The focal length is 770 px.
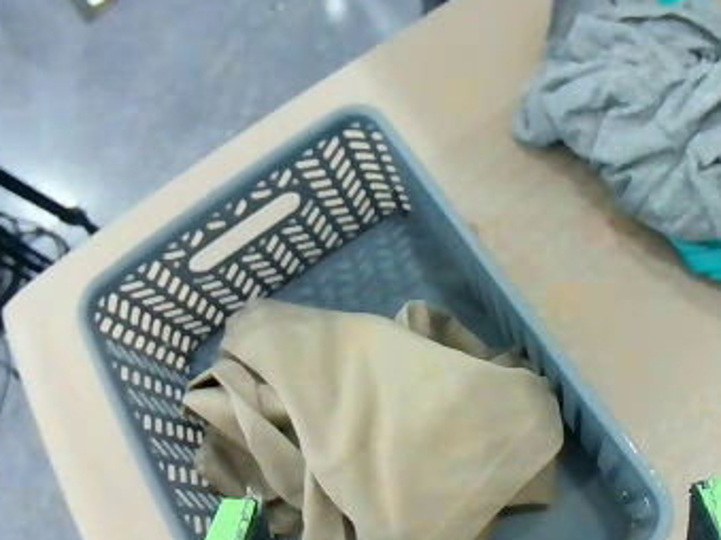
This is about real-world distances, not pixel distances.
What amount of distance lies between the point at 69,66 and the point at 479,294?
183.3 centimetres

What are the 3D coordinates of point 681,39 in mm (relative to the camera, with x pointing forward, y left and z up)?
(477, -216, 157)

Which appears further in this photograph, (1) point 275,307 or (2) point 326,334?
(1) point 275,307

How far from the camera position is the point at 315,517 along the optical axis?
38.9cm

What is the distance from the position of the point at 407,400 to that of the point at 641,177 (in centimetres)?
21.2

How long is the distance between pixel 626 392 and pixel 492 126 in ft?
0.721

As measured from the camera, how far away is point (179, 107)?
1795 mm

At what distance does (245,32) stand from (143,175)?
0.426 metres

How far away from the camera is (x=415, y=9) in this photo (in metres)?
1.695

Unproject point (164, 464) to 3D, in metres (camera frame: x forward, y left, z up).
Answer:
(0.422, 0.113, -0.110)

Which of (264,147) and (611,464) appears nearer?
(611,464)

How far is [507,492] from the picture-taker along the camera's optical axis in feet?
1.234

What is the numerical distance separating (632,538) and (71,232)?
160.4cm

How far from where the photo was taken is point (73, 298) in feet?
2.020

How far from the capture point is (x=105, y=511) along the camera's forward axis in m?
0.541

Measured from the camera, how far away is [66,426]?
57.5 centimetres

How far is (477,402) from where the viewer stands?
1.213ft

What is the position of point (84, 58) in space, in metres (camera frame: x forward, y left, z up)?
(1.972, 0.765, 0.569)

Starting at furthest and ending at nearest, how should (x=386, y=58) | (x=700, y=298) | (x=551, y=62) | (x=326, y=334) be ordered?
(x=386, y=58), (x=551, y=62), (x=700, y=298), (x=326, y=334)

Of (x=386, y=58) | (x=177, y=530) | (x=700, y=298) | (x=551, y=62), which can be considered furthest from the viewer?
(x=386, y=58)

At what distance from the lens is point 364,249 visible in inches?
21.63

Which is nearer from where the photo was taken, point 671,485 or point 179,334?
point 671,485

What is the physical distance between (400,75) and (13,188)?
1.128 metres
